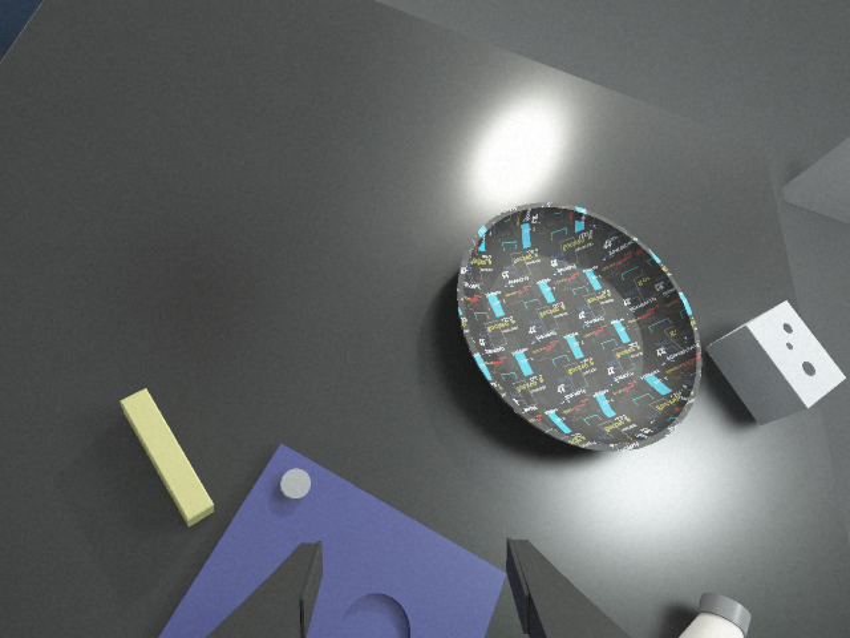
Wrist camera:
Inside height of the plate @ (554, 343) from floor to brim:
0.026 m
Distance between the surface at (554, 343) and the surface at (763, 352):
0.167 m
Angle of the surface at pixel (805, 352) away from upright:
90°
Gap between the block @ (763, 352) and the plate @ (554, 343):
0.032 m
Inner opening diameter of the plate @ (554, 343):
0.198 m
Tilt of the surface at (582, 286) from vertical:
90°
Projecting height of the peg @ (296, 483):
0.006 m
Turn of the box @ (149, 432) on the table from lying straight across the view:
53°
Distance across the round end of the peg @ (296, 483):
0.017 m
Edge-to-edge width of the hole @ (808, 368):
0.013 m
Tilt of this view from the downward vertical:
32°
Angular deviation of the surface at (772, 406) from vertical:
0°
